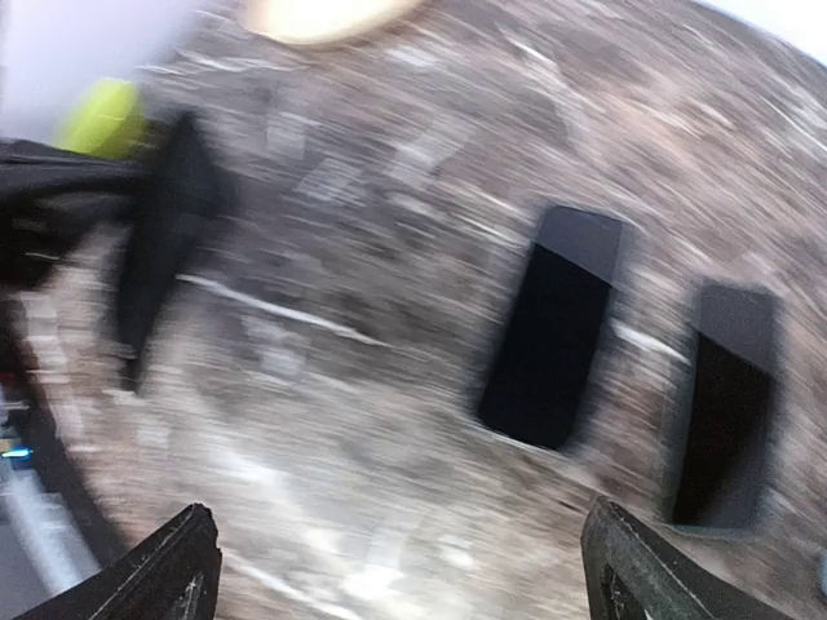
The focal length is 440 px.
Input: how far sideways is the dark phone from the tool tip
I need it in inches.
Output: 3.3 in right
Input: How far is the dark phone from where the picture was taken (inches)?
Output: approximately 9.5 in
